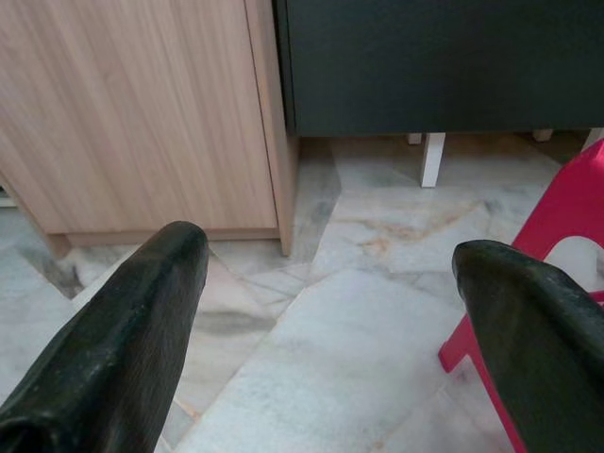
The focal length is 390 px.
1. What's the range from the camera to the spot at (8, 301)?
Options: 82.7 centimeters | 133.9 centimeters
82.7 centimeters
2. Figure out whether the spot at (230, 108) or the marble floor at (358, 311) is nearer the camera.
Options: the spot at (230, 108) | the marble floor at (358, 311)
the spot at (230, 108)
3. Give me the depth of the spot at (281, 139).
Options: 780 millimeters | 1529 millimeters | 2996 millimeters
780 millimeters
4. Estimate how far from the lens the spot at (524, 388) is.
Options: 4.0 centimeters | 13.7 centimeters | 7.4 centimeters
7.4 centimeters
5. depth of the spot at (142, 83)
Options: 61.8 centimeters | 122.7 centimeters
61.8 centimeters
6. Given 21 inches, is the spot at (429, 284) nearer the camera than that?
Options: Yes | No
No
